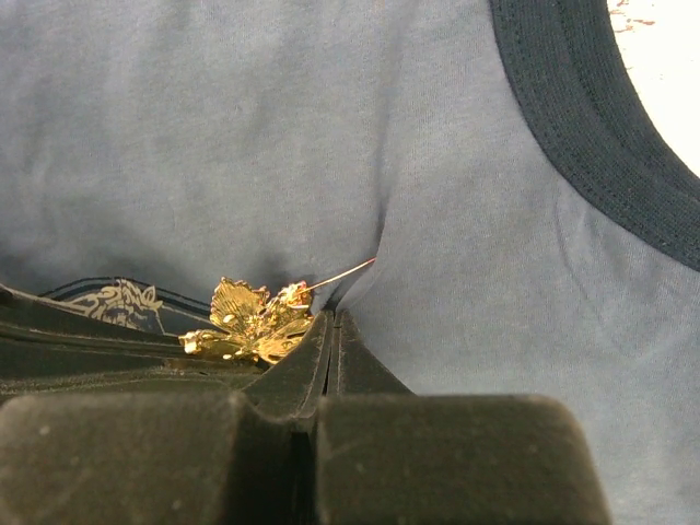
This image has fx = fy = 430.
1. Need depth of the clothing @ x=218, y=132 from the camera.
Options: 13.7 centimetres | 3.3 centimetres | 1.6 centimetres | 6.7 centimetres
13.7 centimetres
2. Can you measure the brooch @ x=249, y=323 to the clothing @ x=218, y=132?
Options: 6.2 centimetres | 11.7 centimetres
6.2 centimetres
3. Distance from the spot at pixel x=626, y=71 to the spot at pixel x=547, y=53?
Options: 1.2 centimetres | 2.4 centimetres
2.4 centimetres
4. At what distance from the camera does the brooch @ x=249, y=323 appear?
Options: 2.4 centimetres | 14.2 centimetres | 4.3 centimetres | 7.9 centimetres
14.2 centimetres
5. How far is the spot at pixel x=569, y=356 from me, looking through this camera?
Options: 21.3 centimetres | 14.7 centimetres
14.7 centimetres
